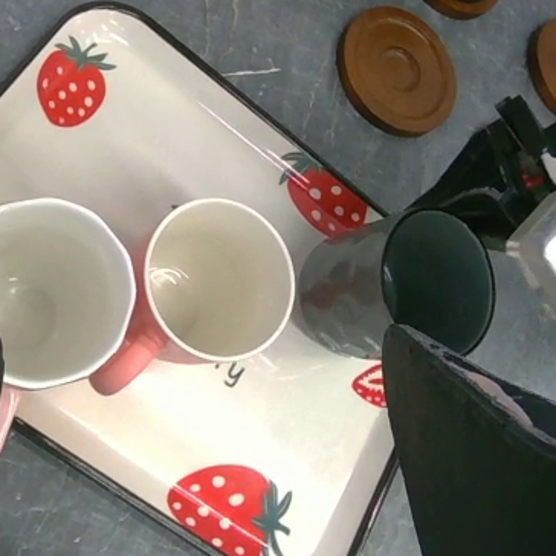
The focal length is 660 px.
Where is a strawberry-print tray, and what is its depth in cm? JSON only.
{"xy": [242, 446], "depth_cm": 42.2}
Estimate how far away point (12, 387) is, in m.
0.28
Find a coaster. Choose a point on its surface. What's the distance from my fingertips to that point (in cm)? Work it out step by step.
Where the fingertips would meet: at (188, 340), depth ≈ 14.9 cm
Coaster: at (394, 63), depth ≈ 53.5 cm
Forward = object depth - fingertip depth = 53.5 - 14.9 = 38.6 cm
Right of the fingertips ≈ 16.3 cm
Down from the fingertips ≈ -17.6 cm
Straight-line distance = √(forward² + right² + down²) = √(38.6² + 16.3² + (-17.6)²) = 45.4 cm
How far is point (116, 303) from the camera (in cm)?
30.8
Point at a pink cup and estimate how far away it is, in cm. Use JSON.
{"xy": [216, 269], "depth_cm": 38.8}
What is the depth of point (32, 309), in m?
0.38
